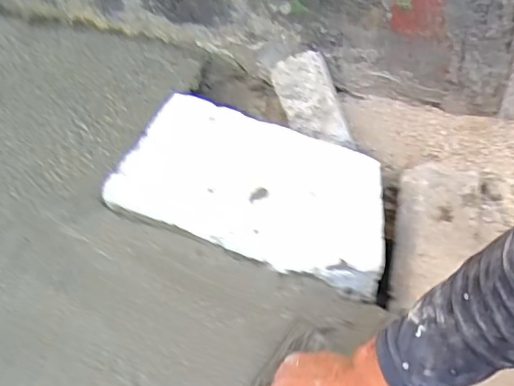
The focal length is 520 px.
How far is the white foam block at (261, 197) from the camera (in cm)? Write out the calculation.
Endpoints: (110, 173), (383, 267)
True span ≈ 37.3 cm
Span in the image = √((383 - 110)² + (267 - 173)²) = 289 px
Depth = focal length · true span / span in the image = 520 · 37.3 / 289 = 67.1 cm
